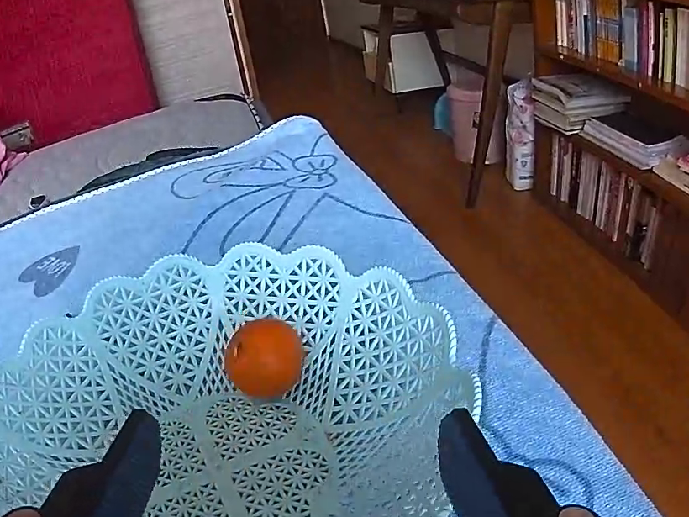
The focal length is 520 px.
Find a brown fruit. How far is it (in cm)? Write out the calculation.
Position in the image: (265, 353)
Edge pixels: (254, 397), (274, 319)
Apparent span = √((274 − 254)² + (397 − 319)²) = 81 px
Real span ≈ 3.8 cm
Distance from the camera = focal length × real span / apparent span = 520 × 3.8 / 81 = 24.4 cm
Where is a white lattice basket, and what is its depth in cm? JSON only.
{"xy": [284, 513], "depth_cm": 19.8}
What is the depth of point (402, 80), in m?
2.630
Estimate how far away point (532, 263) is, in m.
1.484
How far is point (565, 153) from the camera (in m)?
1.568
